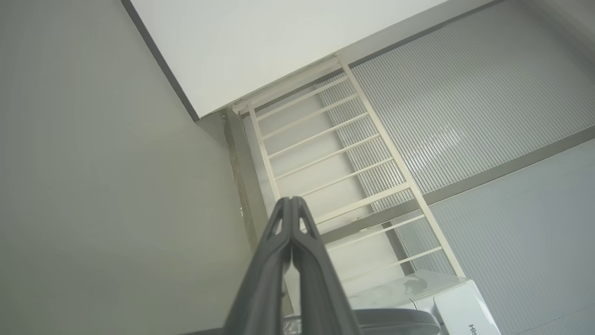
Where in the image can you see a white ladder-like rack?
[326,154]

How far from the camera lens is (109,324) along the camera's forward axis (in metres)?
0.504

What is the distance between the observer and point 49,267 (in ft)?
1.459

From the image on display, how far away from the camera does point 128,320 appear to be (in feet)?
1.796
